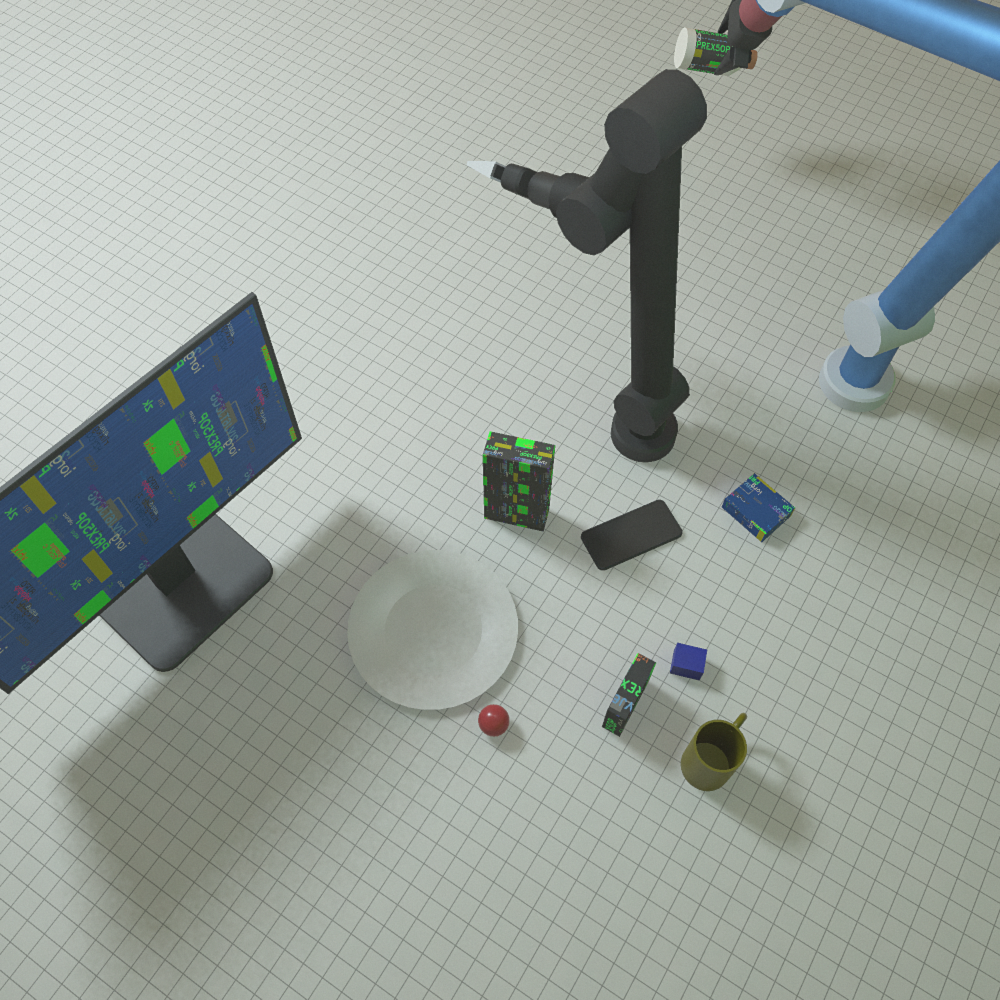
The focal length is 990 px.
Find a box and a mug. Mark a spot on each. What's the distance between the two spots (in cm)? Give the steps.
Box: pixel (517, 480), depth ≈ 138.7 cm
Mug: pixel (716, 752), depth ≈ 133.7 cm
Difference across the image ≈ 45.4 cm
Depth difference = 138.7 − 133.7 = 5.0 cm
Distance = √(difference across the image² + depth difference²) = √(45.4² + 5.0²) = 45.7 cm
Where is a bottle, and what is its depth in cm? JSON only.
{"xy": [704, 51], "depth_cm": 162.9}
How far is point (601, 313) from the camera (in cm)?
170.7
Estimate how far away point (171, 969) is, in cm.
121.1
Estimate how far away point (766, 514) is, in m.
1.49
